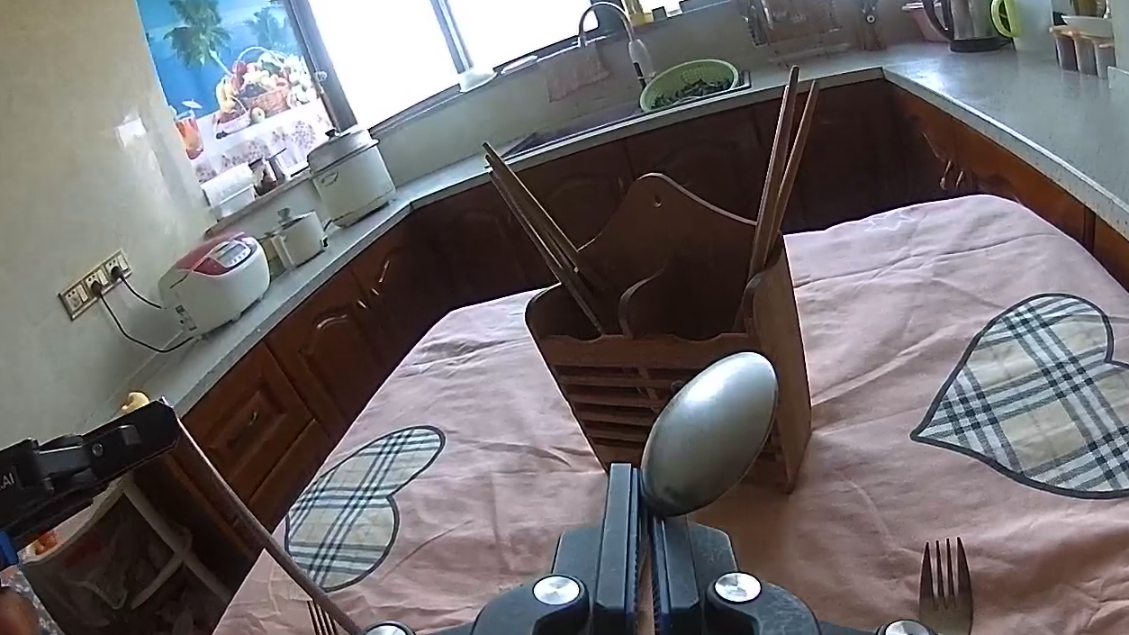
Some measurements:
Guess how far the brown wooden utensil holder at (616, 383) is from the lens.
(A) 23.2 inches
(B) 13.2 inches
(B)
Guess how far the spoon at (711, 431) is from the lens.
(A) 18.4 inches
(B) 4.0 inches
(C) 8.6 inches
(B)
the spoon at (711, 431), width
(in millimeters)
20 millimeters
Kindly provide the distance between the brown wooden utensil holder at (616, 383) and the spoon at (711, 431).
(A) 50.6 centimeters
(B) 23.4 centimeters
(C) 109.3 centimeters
(B)
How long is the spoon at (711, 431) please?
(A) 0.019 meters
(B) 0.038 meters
(B)
